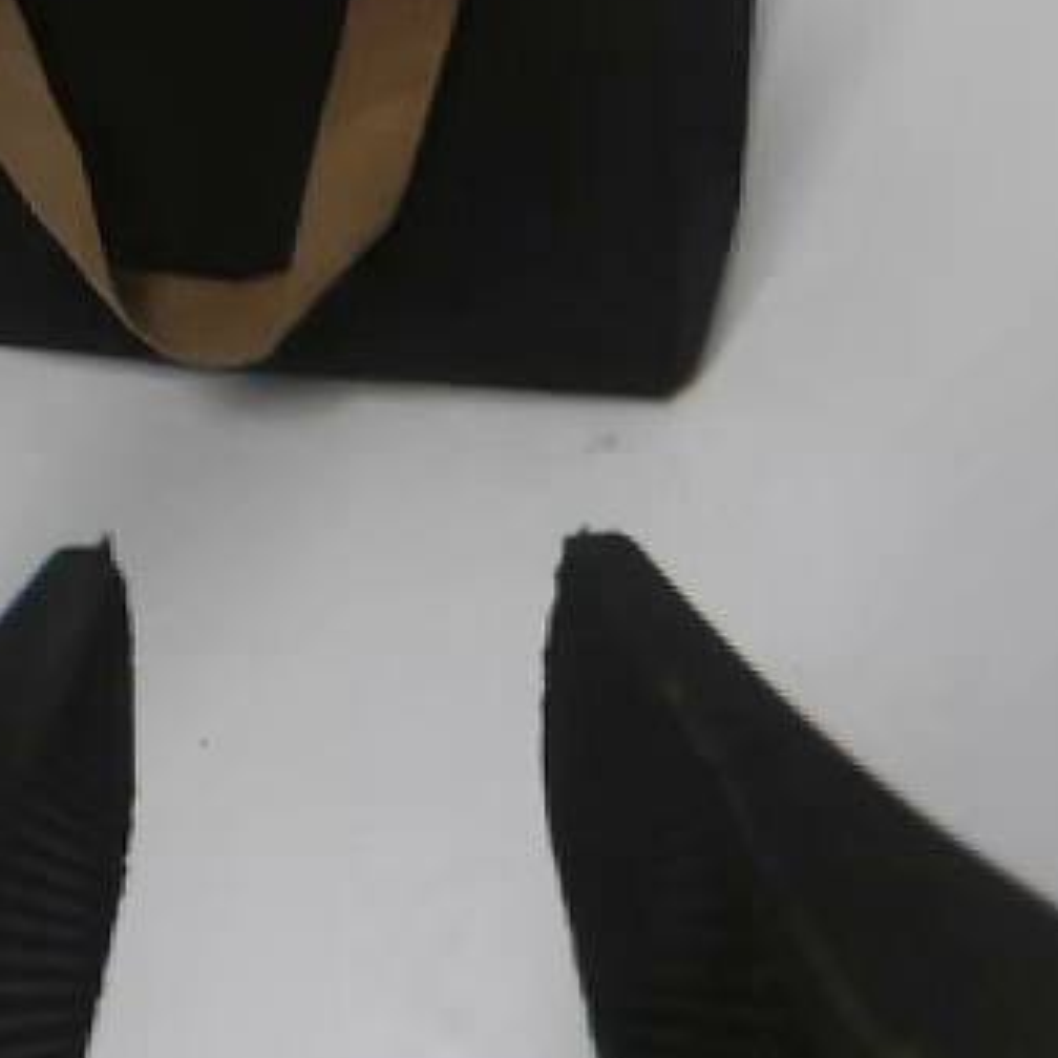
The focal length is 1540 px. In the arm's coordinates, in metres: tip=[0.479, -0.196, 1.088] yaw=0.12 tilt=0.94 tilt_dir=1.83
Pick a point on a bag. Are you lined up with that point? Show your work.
Bag: at (590, 26)
Spot straight below the gripper: (554, 1029)
Offset right in the image ~ 0.030 m
Offset up in the image ~ 0.194 m
Image right, in the arm's axes = (cos(yaw), sin(yaw)) = (cos(0.12), sin(0.12)) = (0.993, 0.120)
Image up, in the arm's axes = (-sin(yaw), cos(yaw)) = (-0.120, 0.993)
Move = offset right * image right + offset up * image up = 0.030 * (0.993, 0.120) + 0.194 * (-0.120, 0.993) = (0.007, 0.196) m
Target = tip + move = (0.479, -0.196) + (0.007, 0.196) = (0.486, 0.000) m
Distance to move = sqrt(0.007**2 + 0.196**2) = 0.196 m
Lined up (within 0.02 m)? 0.196 >= 0.02, so no
